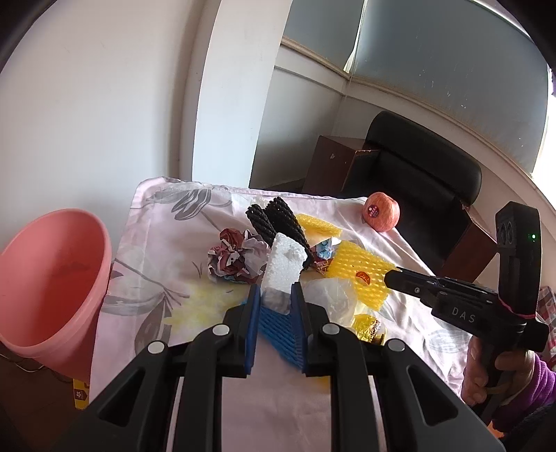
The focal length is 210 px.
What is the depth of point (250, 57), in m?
0.494
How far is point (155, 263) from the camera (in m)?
0.226
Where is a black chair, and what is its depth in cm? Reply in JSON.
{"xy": [417, 167], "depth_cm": 99.6}
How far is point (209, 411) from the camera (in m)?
0.041
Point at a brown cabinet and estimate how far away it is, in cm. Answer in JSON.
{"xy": [330, 163], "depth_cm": 85.0}
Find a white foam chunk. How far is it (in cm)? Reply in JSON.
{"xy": [285, 264], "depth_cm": 15.7}
